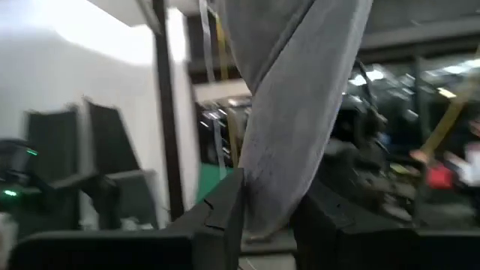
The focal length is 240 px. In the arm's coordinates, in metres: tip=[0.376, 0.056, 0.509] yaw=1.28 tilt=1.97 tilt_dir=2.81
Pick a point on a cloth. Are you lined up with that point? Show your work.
Cloth: pixel (274, 165)
Going straight down, the gripper lands at: (268, 176)
Gap right in the picture ≈ 0.002 m
Gap up in the picture ≈ -0.013 m (as if seen from straight overhead; perspective puts the point's pixel above the landing spot)
Picture right, in the arm's axes = (cos(yaw), sin(yaw)) = (cos(1.28), sin(1.28)) = (0.287, 0.958)
Picture up, in the arm's axes = (-sin(yaw), cos(yaw)) = (-0.958, 0.287)
Move = gap right × picture right + gap up × picture up = 0.002 × (0.287, 0.958) + (-0.013) × (-0.958, 0.287) = (0.013, -0.002) m
Goal = tip + move = (0.376, 0.056) + (0.013, -0.002) = (0.389, 0.054) m
Length of the move = √(0.013² + (-0.002)²) = 0.013 m
Lined up (within 0.02 m)? 0.013 < 0.02, so yes
